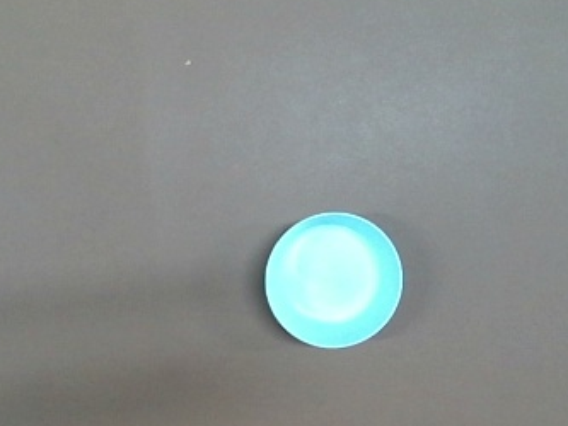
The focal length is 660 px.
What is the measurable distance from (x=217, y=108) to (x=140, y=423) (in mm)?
309

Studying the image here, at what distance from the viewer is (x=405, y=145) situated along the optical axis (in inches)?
24.17

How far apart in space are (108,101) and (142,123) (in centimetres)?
3.7

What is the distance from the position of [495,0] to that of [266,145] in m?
0.238

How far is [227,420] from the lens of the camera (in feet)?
2.039

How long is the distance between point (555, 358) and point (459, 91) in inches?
10.49

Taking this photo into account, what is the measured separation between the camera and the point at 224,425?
62.1 centimetres

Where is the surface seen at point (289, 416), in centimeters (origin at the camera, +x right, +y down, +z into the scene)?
(0.5, 19.7, 62.3)

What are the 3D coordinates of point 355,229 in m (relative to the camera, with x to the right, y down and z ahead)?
(0.063, 0.015, 0.594)

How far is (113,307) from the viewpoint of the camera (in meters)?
0.614

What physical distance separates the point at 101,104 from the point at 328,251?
0.246 meters

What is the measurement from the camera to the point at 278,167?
0.612 meters

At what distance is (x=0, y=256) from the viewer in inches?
23.97

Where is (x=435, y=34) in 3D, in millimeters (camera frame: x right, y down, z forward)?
(134, -157, 610)

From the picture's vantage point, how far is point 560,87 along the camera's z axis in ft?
2.018

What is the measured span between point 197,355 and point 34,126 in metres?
0.260

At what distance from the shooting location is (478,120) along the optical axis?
61.5 centimetres

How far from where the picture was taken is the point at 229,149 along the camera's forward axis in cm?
61.0
